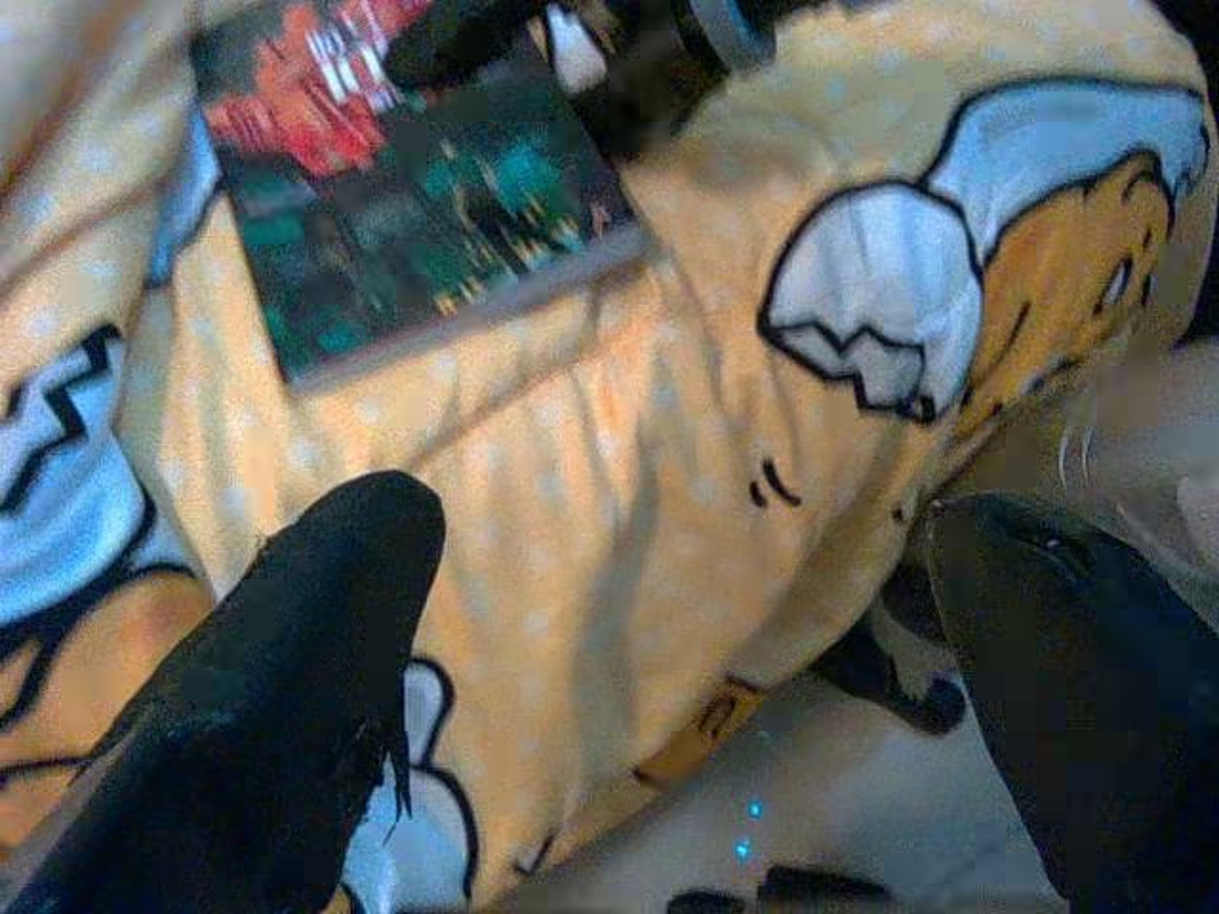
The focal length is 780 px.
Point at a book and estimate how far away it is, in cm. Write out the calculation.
Pixel: (408, 219)
Edge pixels: (237, 212), (564, 97)
Size in pixels = √((564 - 237)² + (212 - 97)²) = 347 px
Actual size ≈ 14.1 cm
Depth = focal length · actual size / size in pixels = 780 · 14.1 / 347 = 31.7 cm
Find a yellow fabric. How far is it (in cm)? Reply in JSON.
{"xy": [591, 437], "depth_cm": 29.7}
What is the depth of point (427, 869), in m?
0.309
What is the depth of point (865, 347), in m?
0.326
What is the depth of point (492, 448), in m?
0.289
